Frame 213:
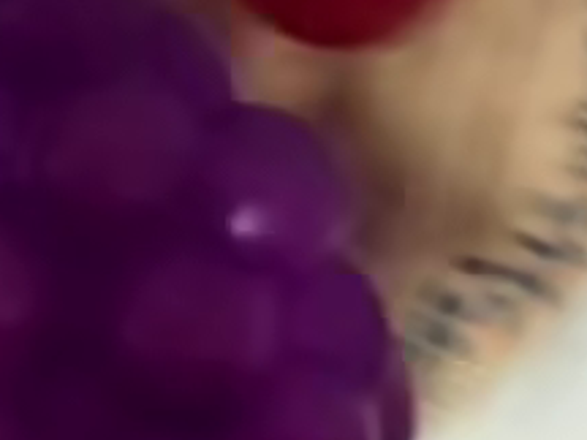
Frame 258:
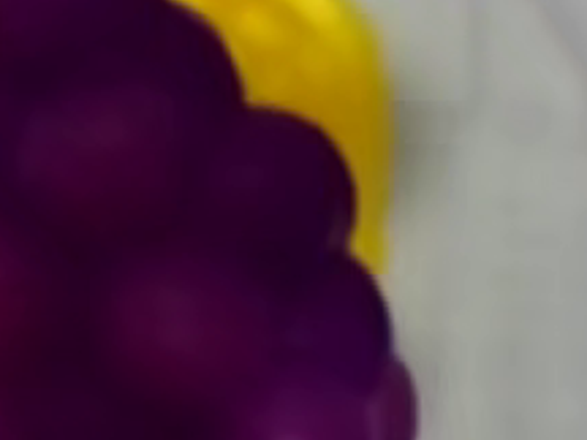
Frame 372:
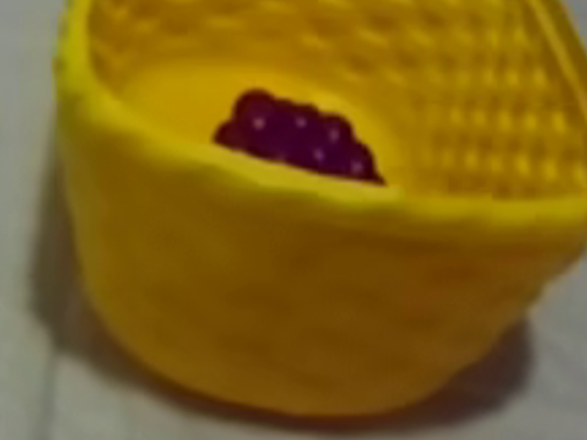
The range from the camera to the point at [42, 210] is 14.8 inches.
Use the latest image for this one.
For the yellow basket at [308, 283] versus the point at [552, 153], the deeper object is the point at [552, 153].
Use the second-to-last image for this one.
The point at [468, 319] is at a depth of 14.0 inches.
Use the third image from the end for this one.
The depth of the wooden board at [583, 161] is 9.3 inches.
